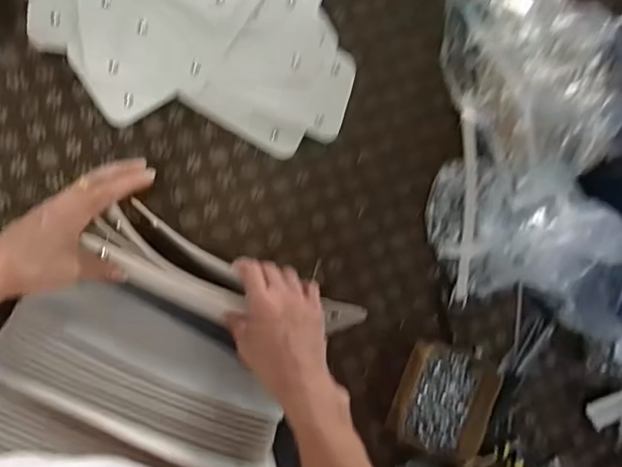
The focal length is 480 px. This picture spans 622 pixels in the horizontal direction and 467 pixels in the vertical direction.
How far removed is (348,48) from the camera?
0.70 metres

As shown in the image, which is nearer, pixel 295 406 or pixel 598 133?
pixel 295 406

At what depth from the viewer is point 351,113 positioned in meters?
0.69

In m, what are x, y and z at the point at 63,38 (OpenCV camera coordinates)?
(-0.296, -0.234, 0.542)

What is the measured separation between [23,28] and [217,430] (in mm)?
523

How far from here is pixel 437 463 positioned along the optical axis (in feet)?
2.29

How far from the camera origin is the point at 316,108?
664 millimetres

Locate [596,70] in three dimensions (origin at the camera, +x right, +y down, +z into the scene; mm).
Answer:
(375, -218, 731)

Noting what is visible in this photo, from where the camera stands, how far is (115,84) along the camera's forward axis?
56.4cm

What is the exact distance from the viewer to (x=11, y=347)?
1.406 feet

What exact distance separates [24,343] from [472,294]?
59.5cm

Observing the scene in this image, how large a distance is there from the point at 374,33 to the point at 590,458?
28.00 inches

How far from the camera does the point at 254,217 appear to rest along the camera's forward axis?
641 millimetres

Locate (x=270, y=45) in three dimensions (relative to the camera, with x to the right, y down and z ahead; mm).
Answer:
(-54, -236, 609)

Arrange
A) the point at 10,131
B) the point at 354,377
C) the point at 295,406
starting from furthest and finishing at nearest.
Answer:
the point at 354,377, the point at 10,131, the point at 295,406

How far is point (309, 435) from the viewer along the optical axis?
16.27 inches

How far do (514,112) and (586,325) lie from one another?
0.31 metres

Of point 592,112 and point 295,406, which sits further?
point 592,112

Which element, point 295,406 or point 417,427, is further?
point 417,427

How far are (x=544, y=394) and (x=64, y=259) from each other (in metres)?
0.70

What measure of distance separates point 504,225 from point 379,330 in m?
0.22

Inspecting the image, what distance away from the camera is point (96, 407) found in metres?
0.44

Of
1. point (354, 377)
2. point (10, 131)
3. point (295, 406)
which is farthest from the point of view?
point (354, 377)
